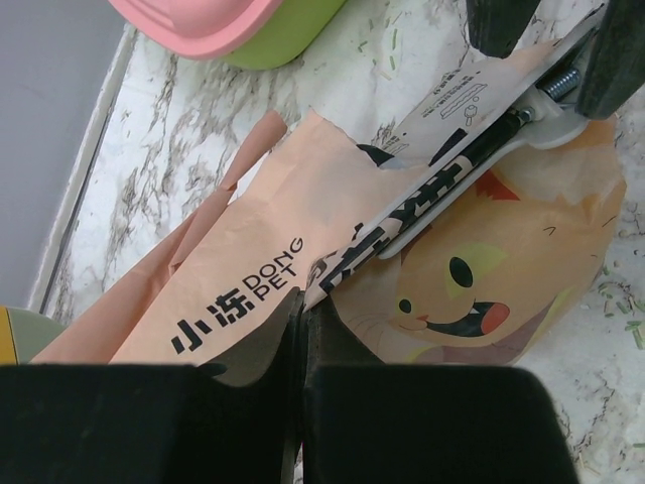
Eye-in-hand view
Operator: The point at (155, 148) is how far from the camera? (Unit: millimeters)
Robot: 402 millimeters.
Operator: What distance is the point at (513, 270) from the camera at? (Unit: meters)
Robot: 0.147 meters.
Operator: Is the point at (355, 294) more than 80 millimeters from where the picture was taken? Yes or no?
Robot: Yes.
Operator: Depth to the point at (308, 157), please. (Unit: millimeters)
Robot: 176 millimeters.
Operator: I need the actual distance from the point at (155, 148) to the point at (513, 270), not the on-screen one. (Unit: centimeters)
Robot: 37.0 centimeters.
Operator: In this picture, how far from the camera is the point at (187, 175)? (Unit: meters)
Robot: 0.377 meters.
